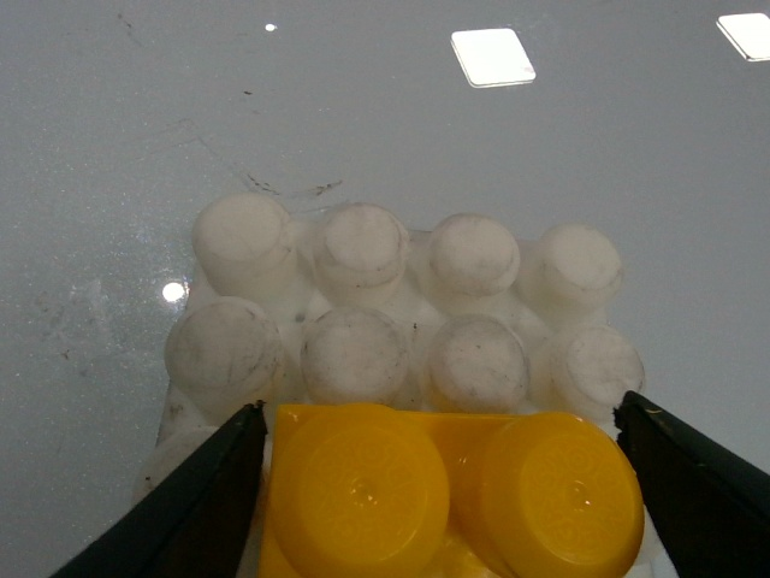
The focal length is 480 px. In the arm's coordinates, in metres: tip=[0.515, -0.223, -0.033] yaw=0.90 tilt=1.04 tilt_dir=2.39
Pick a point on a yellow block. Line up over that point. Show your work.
Yellow block: at (380, 493)
Where the gripper would land: (410, 417)
Offset right in the picture ≈ -0.013 m
Offset up in the picture ≈ -0.023 m
Picture right, in the arm's axes = (cos(yaw), sin(yaw)) = (cos(0.90), sin(0.90)) = (0.622, 0.783)
Picture up, in the arm's axes = (-sin(yaw), cos(yaw)) = (-0.783, 0.622)
Move = offset right · picture right + offset up · picture up = -0.013 · (0.622, 0.783) + (-0.023) · (-0.783, 0.622) = (0.010, -0.024) m
New position = tip + move = (0.515, -0.223) + (0.010, -0.024) = (0.525, -0.247) m
Distance to move = √(0.010² + (-0.024)²) = 0.026 m
Already lined up (within 0.02 m)? 0.026 ≥ 0.02, so no
